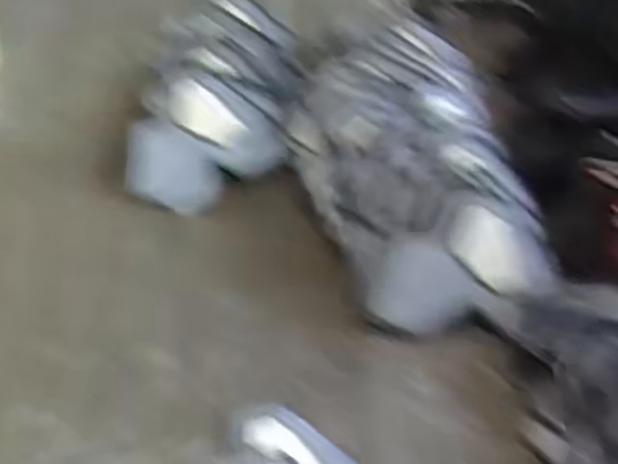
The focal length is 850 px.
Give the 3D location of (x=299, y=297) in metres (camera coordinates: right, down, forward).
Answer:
(-0.008, 0.044, 0.625)

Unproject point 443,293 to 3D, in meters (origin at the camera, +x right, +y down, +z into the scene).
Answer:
(0.090, 0.039, 0.608)

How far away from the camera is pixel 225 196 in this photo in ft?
2.309

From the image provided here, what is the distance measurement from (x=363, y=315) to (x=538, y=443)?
0.130 m

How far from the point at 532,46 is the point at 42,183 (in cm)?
45.2

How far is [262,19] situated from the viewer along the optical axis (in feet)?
2.429

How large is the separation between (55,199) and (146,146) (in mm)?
86

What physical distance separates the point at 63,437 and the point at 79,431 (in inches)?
0.41

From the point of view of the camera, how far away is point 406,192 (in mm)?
640

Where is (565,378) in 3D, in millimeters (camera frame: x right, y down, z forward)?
(155, 86, 562)

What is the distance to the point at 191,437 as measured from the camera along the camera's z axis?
54.6cm

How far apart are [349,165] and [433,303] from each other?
0.435 ft

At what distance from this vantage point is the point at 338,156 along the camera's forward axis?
679 millimetres

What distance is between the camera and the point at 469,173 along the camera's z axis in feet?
2.089

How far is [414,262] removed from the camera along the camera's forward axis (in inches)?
23.84

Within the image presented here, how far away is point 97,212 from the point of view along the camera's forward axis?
0.677 meters

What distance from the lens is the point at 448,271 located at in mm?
612

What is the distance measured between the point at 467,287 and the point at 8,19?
0.564 meters
